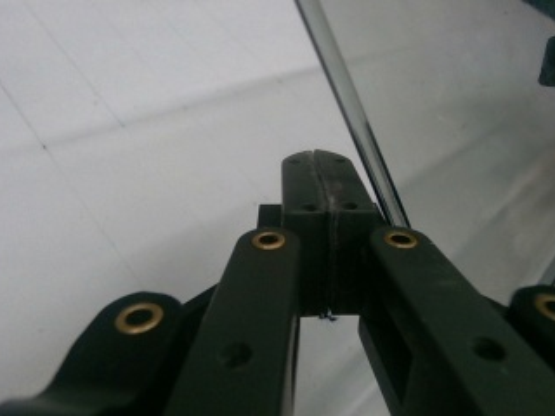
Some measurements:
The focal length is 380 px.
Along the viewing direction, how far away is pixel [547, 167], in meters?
Looks like 0.232 meters.
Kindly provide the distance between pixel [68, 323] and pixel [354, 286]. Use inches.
Around 3.3 inches, point to point.
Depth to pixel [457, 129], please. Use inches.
Around 9.1 inches.
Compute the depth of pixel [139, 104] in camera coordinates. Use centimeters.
Approximately 17.2 centimeters.
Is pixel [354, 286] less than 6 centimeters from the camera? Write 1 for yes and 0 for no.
0
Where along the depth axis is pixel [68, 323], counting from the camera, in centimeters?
Roughly 11.2 centimeters.
